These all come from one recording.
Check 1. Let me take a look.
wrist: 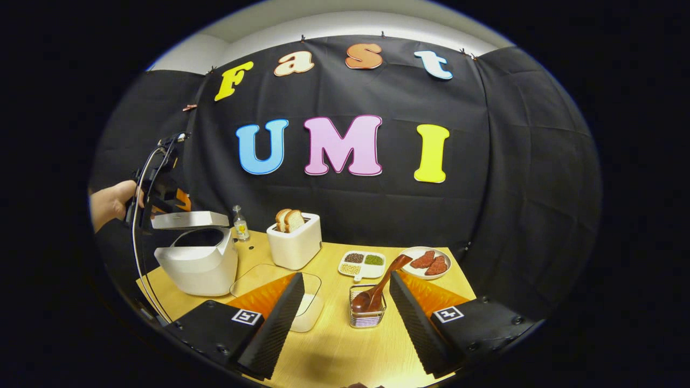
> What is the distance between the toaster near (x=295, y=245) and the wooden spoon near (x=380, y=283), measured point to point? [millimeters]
309 mm
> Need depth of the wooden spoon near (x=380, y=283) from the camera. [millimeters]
334 mm
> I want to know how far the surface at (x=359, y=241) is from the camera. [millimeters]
847 mm
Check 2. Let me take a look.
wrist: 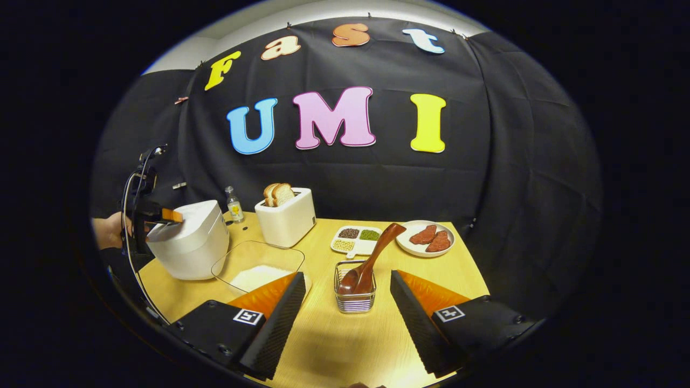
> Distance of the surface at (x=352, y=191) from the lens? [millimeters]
784 mm
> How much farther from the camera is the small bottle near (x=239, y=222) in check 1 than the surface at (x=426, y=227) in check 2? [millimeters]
99 mm
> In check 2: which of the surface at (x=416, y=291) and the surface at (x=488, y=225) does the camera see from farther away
the surface at (x=488, y=225)
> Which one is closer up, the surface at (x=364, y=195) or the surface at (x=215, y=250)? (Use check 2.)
the surface at (x=215, y=250)
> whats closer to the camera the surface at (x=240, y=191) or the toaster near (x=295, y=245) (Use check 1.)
the toaster near (x=295, y=245)
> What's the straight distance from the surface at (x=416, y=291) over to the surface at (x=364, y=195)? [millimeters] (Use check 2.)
695 mm
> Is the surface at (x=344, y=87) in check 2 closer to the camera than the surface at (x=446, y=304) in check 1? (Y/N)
N
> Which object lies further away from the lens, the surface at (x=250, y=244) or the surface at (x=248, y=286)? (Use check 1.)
the surface at (x=250, y=244)
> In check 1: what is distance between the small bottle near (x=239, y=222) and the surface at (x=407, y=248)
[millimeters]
756 mm
